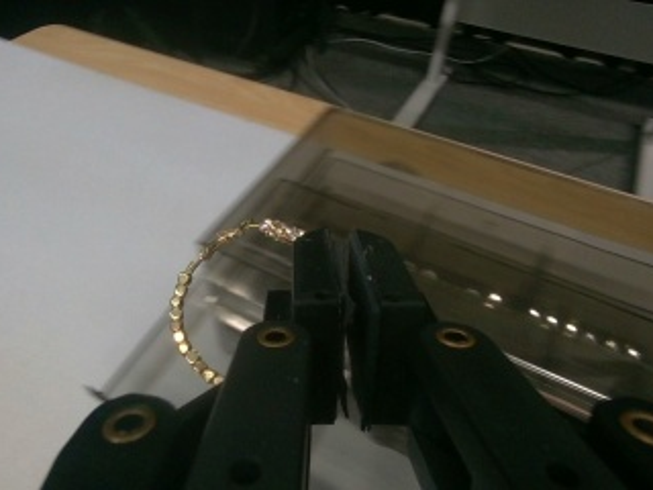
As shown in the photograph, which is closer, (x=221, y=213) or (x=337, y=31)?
(x=221, y=213)

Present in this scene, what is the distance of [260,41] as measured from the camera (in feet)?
4.977

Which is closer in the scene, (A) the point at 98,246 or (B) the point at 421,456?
(B) the point at 421,456

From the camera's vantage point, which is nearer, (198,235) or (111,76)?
(198,235)

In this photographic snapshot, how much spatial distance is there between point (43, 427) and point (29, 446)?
0.035ft

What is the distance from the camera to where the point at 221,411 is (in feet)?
0.182

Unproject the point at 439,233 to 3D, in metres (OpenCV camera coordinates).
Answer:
(0.070, -0.007, 0.283)

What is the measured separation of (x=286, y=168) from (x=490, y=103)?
62.95 inches

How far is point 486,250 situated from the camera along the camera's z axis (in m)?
0.279

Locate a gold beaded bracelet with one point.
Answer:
(192, 307)

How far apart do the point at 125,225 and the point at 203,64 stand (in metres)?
1.351

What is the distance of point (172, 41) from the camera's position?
57.46 inches

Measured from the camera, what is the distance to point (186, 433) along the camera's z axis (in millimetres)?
58

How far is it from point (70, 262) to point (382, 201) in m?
0.227

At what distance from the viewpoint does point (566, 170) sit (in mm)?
1411

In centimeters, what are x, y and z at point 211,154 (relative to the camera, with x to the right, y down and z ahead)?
(-10.6, -8.3, 40.0)

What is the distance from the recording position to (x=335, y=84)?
165.9 centimetres

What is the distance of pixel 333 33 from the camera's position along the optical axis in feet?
6.315
